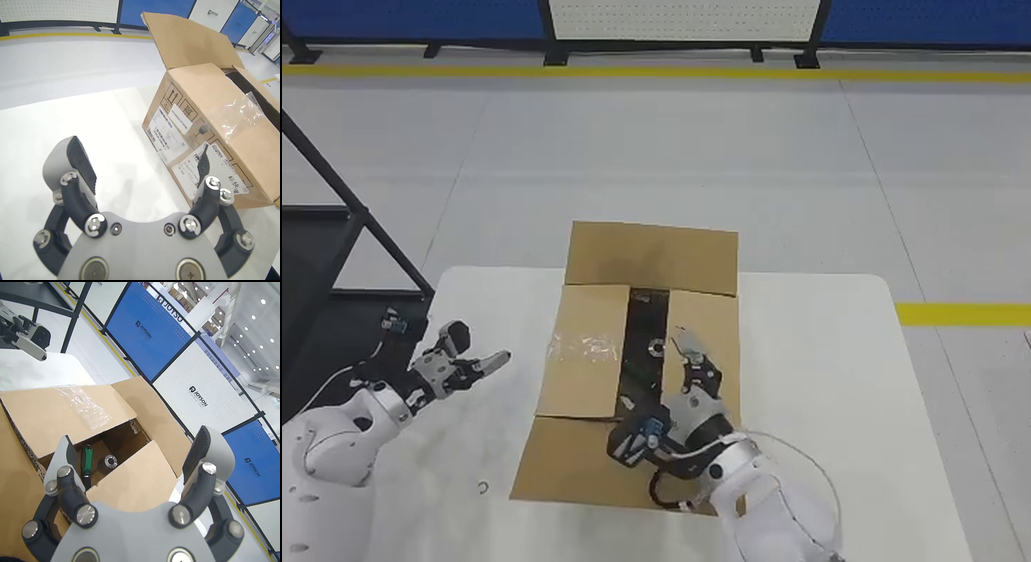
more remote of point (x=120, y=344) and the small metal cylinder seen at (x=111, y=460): Point (x=120, y=344).
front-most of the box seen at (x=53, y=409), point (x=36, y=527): Point (x=36, y=527).
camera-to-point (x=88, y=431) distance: 230 mm.
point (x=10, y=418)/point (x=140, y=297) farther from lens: Point (x=140, y=297).
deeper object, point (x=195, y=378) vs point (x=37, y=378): Point (x=195, y=378).
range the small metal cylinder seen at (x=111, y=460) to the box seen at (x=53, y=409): 202 mm.
